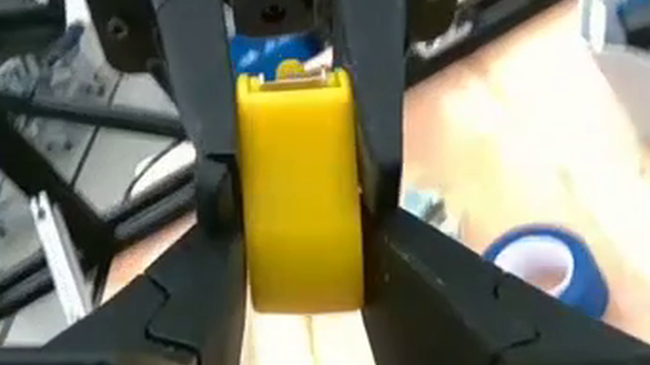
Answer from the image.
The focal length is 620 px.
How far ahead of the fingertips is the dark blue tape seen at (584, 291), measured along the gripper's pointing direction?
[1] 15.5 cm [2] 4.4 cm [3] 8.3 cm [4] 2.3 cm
[1] 15.5 cm
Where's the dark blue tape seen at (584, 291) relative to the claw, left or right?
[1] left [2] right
[2] right
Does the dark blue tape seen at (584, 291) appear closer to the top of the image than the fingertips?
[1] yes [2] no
[2] no
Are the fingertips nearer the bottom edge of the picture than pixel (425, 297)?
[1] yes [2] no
[2] no
